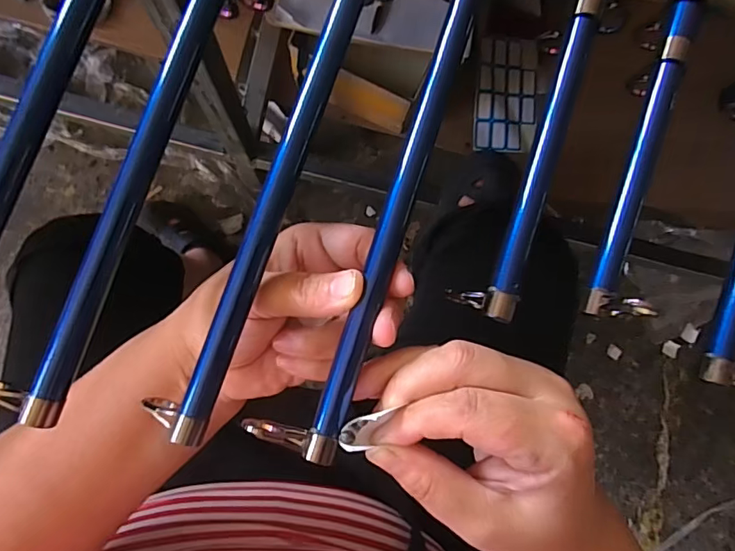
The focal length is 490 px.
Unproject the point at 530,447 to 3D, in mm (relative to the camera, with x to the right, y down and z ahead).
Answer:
(58, 62, 177)

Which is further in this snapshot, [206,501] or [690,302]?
[690,302]

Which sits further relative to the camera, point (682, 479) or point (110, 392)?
point (682, 479)

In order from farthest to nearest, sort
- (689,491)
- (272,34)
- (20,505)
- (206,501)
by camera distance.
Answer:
1. (689,491)
2. (272,34)
3. (206,501)
4. (20,505)

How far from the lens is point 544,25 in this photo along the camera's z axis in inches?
35.08

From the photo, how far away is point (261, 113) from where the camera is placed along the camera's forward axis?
33.11 inches

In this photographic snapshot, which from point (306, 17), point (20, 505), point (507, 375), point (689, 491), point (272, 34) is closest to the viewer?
point (507, 375)

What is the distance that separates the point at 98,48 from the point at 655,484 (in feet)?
4.707

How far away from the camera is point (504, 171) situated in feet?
2.447

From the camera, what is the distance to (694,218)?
1067 mm

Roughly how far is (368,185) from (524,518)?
0.719m

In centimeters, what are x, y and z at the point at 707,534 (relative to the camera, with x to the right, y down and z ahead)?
(71.7, 54.5, 104.4)

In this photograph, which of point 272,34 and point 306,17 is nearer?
point 306,17

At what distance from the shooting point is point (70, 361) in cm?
18.8

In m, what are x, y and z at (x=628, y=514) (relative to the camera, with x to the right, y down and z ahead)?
(0.543, 0.497, 1.028)

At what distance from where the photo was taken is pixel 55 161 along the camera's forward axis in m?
0.979

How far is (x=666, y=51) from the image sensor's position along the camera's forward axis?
0.215 meters

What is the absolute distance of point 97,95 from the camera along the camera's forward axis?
0.988m

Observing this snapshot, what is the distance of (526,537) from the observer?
0.190m

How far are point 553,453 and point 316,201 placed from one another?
0.885 m

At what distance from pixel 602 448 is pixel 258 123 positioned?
928 mm

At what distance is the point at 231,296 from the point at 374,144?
0.903m

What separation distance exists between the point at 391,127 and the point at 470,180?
183 millimetres
